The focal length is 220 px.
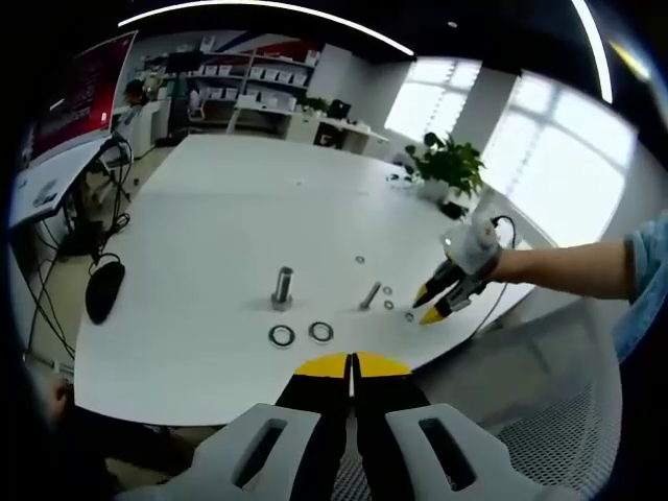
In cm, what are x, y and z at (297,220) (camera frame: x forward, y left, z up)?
(50.1, 11.3, 7.9)

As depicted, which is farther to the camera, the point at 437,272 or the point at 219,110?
the point at 219,110

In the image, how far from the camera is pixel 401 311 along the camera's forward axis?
0.388 m

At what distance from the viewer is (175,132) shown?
8.384ft

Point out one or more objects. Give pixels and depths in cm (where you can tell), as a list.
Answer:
- light blue sleeve (645, 282)
- white table (230, 218): 42.5 cm

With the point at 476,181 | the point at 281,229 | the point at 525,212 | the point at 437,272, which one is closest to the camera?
the point at 437,272

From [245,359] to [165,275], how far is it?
19.5 cm

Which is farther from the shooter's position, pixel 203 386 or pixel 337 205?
pixel 337 205

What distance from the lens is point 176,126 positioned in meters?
2.573

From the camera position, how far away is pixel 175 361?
0.186m

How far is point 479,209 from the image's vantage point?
109.7cm

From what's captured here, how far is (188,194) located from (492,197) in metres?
1.370

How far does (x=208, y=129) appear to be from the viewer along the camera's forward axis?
3172 mm

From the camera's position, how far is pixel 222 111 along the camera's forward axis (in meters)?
3.334

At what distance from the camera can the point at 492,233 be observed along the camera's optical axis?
0.240m

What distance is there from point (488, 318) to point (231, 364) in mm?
551

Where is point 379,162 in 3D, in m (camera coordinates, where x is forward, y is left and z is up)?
(1.335, -0.211, 0.597)

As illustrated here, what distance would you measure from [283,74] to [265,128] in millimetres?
1435
